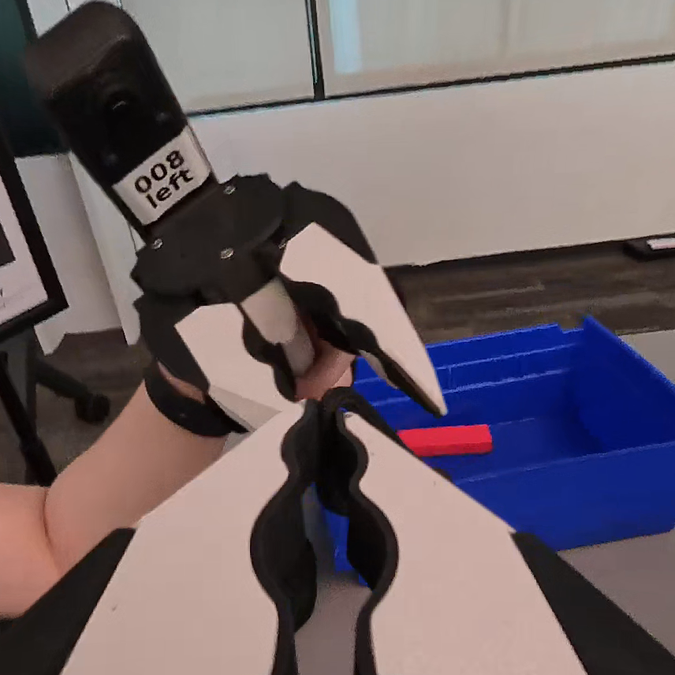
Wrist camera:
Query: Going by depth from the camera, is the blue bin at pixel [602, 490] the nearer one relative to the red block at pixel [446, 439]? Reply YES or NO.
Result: YES
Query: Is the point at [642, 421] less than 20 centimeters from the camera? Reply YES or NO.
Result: NO
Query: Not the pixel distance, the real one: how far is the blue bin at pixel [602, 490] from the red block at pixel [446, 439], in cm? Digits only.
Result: 18.3
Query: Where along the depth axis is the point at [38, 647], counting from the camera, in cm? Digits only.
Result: 7.0
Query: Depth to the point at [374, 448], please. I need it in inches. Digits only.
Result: 4.4
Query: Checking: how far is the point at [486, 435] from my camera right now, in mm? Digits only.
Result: 619
